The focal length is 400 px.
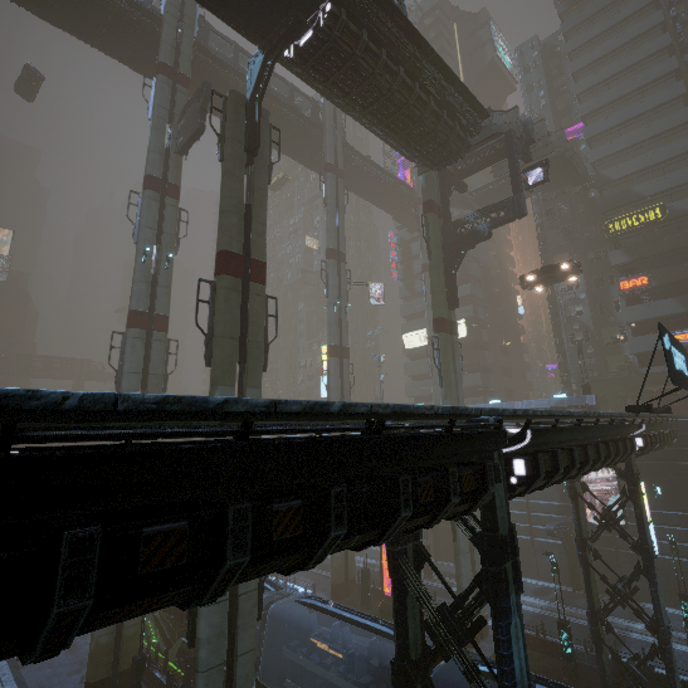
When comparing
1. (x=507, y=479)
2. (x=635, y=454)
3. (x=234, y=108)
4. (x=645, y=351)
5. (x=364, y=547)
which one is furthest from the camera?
(x=645, y=351)

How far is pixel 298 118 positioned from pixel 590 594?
4210 cm

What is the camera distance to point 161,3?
94.1 feet

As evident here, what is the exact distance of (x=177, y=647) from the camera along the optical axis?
22.5m

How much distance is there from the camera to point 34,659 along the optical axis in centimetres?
329

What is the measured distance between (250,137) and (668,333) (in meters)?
18.4

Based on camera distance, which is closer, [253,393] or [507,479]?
[507,479]

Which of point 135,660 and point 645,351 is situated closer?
point 135,660

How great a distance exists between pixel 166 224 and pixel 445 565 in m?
36.2

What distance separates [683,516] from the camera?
26109mm

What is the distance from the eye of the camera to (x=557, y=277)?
30105 millimetres

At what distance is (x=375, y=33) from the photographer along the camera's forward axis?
17441mm

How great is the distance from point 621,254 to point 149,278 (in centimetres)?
4207

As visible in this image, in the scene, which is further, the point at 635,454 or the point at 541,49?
the point at 541,49

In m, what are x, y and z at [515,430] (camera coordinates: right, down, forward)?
(6.88, 3.44, 16.02)

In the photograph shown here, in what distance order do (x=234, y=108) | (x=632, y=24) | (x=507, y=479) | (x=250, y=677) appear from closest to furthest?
1. (x=507, y=479)
2. (x=250, y=677)
3. (x=234, y=108)
4. (x=632, y=24)

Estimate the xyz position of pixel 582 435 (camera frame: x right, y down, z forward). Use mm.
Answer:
(7164, 2719, 11860)

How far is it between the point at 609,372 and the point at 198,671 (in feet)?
141

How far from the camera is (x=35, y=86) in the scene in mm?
40702

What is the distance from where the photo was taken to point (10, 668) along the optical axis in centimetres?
2409

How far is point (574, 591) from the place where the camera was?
97.2ft

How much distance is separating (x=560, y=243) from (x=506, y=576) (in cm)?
4506

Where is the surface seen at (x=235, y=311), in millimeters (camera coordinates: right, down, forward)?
(-4290, -1353, 16251)
